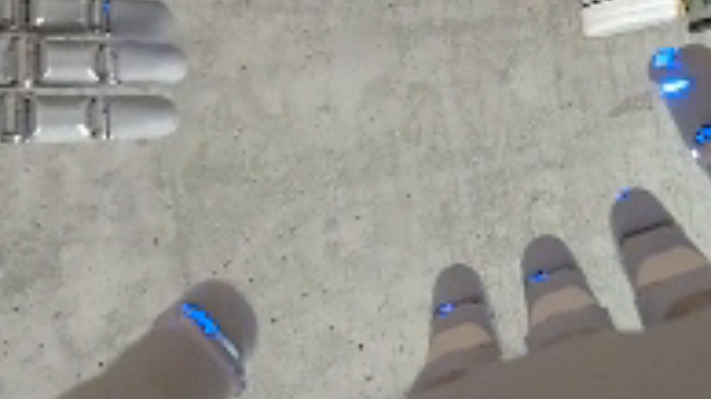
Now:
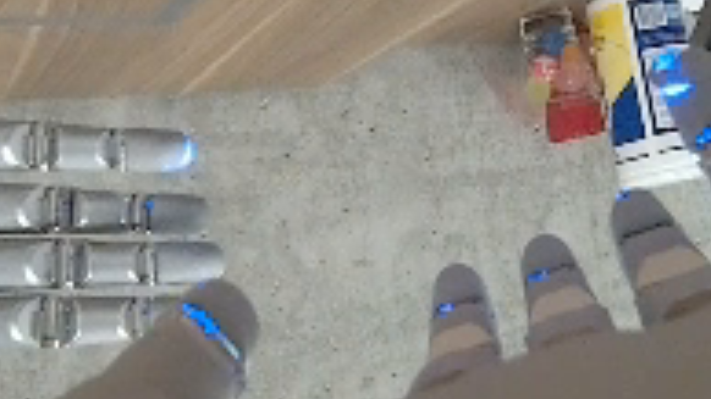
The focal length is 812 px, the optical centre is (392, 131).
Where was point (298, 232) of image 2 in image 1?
[260, 77]
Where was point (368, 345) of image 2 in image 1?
[332, 189]
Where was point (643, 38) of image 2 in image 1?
out of view
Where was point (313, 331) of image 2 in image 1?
[276, 174]
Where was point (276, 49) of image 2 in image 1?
out of view
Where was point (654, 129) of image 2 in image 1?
out of view
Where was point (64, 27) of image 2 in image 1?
out of view
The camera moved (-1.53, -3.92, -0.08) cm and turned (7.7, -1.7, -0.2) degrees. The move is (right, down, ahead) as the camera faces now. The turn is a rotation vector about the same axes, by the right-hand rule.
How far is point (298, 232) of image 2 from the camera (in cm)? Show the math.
Same point in image 1: (260, 77)
Lens distortion: small, but non-square pixels can throw off triangulation
Estimated depth ≈ 89.3 cm
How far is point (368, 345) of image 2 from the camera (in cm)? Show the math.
Same point in image 1: (332, 189)
Lens distortion: small, but non-square pixels can throw off triangulation
Estimated depth ≈ 91.2 cm
